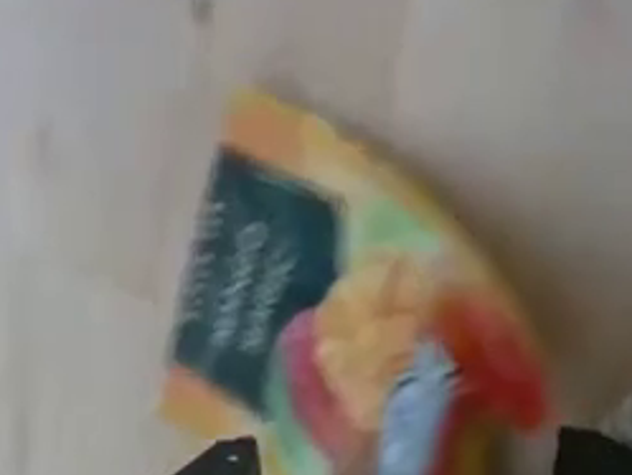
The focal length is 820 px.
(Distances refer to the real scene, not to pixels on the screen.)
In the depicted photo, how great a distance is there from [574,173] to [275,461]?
66 mm

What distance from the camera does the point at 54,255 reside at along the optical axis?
0.179 meters

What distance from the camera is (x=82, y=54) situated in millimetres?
166

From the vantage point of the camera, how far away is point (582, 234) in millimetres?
110

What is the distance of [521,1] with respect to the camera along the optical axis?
11.3cm

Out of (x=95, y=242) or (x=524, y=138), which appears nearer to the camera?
(x=524, y=138)

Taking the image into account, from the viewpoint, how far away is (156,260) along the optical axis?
0.160 m

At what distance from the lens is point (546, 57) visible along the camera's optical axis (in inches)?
4.38

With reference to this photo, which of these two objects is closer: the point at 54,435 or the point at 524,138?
the point at 524,138

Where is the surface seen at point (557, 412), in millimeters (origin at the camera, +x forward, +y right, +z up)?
(114, 34, -25)

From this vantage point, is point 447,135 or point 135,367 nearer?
point 447,135

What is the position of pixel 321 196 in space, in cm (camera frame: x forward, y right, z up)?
(12.6, 0.1, 0.6)

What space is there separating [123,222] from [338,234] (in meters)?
0.058

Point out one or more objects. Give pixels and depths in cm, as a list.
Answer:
- orange-yellow sachet [270,303]: 13.4 cm

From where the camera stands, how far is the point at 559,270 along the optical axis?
112 millimetres

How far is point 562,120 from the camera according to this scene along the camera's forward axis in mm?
111

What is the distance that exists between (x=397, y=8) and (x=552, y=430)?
0.214ft

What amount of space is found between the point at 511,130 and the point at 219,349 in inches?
2.44
